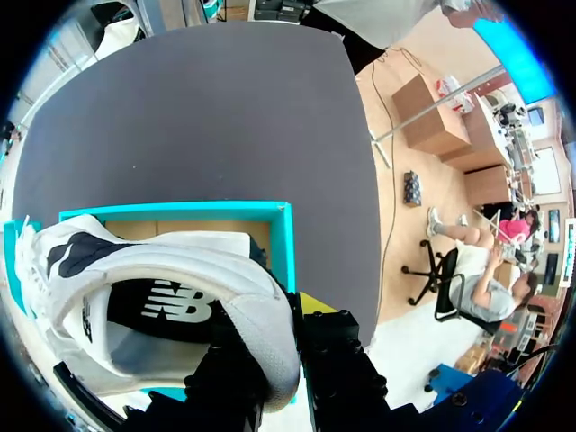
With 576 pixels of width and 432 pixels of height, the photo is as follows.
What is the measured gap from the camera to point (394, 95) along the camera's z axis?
1331 millimetres

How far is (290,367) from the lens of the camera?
60 mm

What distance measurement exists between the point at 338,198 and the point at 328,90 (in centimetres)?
27.4

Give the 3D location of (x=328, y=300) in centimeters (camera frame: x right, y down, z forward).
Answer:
(8.3, 15.9, 35.2)

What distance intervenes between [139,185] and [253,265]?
34.7 centimetres

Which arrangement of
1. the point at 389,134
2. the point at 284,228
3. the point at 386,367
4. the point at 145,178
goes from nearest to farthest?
1. the point at 284,228
2. the point at 145,178
3. the point at 389,134
4. the point at 386,367

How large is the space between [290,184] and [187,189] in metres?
0.190

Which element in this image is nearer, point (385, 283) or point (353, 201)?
point (353, 201)

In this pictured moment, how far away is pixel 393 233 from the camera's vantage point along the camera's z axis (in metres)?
1.272

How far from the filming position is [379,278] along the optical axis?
379 mm

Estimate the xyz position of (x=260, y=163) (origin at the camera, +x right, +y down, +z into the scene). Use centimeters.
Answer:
(-4.8, -10.5, 33.8)

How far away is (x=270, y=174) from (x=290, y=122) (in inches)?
4.80

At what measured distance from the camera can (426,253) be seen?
134.4 cm

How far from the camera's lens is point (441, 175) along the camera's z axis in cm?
145.7

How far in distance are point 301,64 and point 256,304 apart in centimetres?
53.4

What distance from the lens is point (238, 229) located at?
32.0cm

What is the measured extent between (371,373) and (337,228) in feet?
1.064

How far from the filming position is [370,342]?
0.369 metres

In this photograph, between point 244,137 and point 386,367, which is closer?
point 244,137

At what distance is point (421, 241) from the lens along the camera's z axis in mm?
1321

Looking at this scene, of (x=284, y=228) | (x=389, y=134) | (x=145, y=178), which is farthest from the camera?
(x=389, y=134)

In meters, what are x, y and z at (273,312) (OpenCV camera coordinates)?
(-0.006, 0.040, 0.075)

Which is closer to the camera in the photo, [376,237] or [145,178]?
[145,178]
